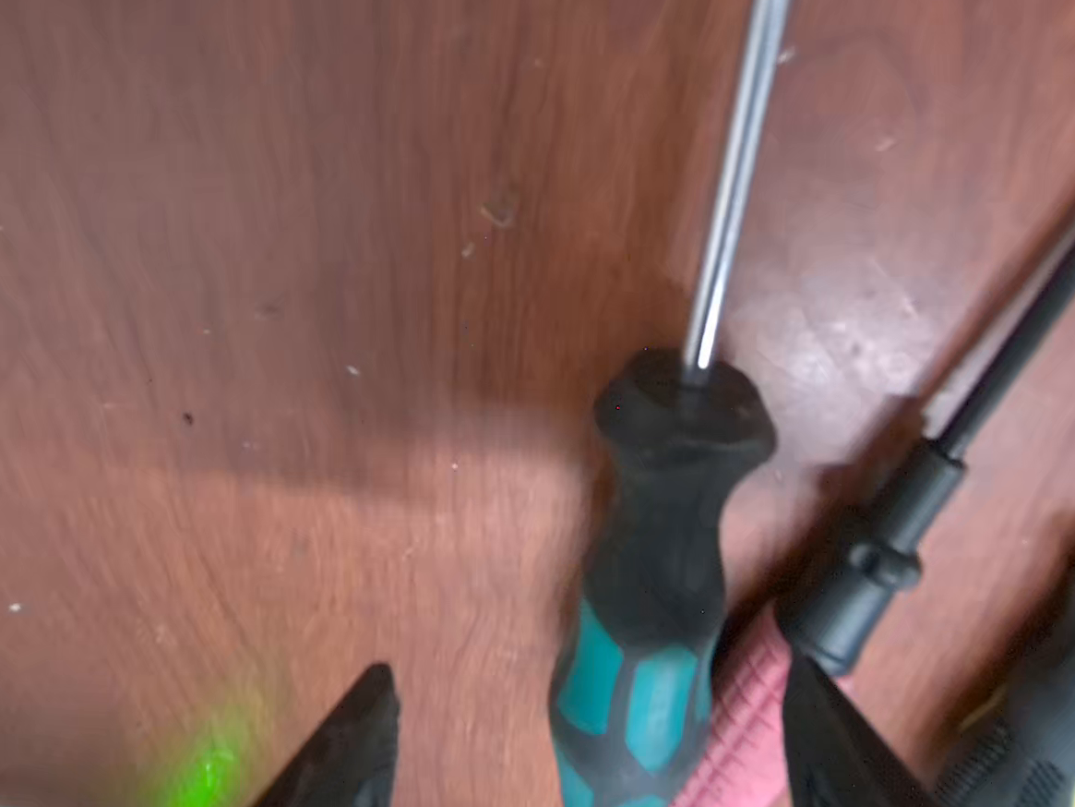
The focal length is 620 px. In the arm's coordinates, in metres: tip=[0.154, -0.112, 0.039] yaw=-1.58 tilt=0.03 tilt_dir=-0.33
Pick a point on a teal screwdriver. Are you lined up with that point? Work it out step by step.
Teal screwdriver: at (633, 680)
Going straight down, the gripper lands at: (598, 637)
Error right in the picture ~ 0.005 m
Error up in the picture ~ -0.006 m
Picture right, in the arm's axes = (cos(yaw), sin(yaw)) = (cos(-1.58), sin(-1.58)) = (-0.009, -1.000)
Picture up, in the arm's axes = (-sin(yaw), cos(yaw)) = (1.000, -0.009)
Move = error right * picture right + error up * picture up = 0.005 * (-0.009, -1.000) + (-0.006) * (1.000, -0.009) = (-0.006, -0.005) m
Target = tip + move = (0.154, -0.112) + (-0.006, -0.005) = (0.148, -0.117) m
Distance to move = sqrt((-0.006)**2 + (-0.005)**2) = 0.008 m
Lined up (within 0.02 m)? 0.008 < 0.02, so yes
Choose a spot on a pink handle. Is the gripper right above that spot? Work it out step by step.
Pink handle: at (729, 758)
Going straight down, the gripper lands at: (598, 637)
Error right in the picture ~ 0.026 m
Error up in the picture ~ -0.041 m
Picture right, in the arm's axes = (cos(yaw), sin(yaw)) = (cos(-1.58), sin(-1.58)) = (-0.009, -1.000)
Picture up, in the arm's axes = (-sin(yaw), cos(yaw)) = (1.000, -0.009)
Move = error right * picture right + error up * picture up = 0.026 * (-0.009, -1.000) + (-0.041) * (1.000, -0.009) = (-0.041, -0.026) m
Target = tip + move = (0.154, -0.112) + (-0.041, -0.026) = (0.113, -0.138) m
Distance to move = sqrt((-0.041)**2 + (-0.026)**2) = 0.049 m
Lined up (within 0.02 m)? 0.049 >= 0.02, so no
